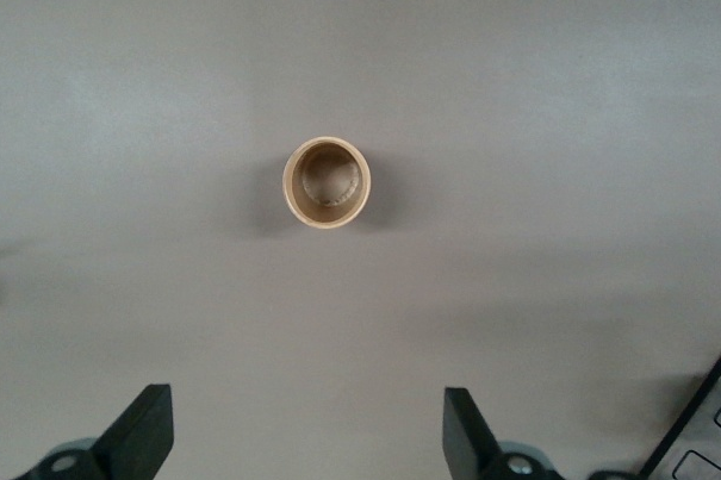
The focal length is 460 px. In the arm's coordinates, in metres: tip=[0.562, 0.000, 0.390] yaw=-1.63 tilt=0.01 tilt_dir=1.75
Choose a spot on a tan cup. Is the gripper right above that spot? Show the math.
Tan cup: pixel (328, 176)
Where the gripper would land: (334, 240)
Offset right in the picture: about -0.006 m
Offset up in the picture: about 0.076 m
Picture right, in the arm's axes = (cos(yaw), sin(yaw)) = (cos(-1.63), sin(-1.63)) = (-0.059, -0.998)
Picture up, in the arm's axes = (-sin(yaw), cos(yaw)) = (0.998, -0.059)
Move = offset right * picture right + offset up * picture up = -0.006 * (-0.059, -0.998) + 0.076 * (0.998, -0.059) = (0.076, 0.002) m
Target = tip + move = (0.562, 0.000) + (0.076, 0.002) = (0.638, 0.002) m
Distance to move = sqrt(0.076^2 + 0.002^2) = 0.076 m
Lined up (within 0.02 m)? 0.076 >= 0.02, so no
